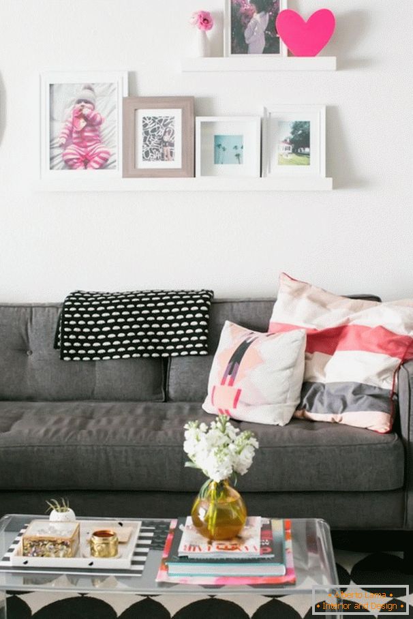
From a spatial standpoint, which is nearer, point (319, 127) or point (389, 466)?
point (389, 466)

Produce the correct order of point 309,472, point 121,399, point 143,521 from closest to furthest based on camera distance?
point 143,521 < point 309,472 < point 121,399

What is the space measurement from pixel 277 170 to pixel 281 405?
1110 millimetres

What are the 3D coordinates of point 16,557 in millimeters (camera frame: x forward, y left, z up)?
(1811, 421, -550)

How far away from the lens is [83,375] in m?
3.11

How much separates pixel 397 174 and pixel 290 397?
1.20 m

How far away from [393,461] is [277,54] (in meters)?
1.78

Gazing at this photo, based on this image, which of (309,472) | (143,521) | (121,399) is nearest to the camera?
(143,521)

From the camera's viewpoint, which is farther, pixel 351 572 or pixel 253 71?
pixel 253 71

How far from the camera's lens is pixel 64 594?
7.79ft

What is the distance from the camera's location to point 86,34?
339 cm

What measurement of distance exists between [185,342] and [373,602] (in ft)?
3.88

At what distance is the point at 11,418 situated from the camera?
2.82 metres

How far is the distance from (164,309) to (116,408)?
424mm

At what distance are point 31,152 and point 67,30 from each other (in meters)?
0.53

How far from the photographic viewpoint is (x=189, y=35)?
338cm

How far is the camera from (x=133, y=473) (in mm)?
2498

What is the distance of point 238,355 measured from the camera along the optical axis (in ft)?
9.29

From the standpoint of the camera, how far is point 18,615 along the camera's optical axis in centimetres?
225

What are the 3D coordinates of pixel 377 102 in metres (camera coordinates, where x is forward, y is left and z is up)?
(3.39, -0.71, 0.86)

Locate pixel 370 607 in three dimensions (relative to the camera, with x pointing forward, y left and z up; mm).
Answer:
(2270, -455, -826)

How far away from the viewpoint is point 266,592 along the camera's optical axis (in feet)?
5.51
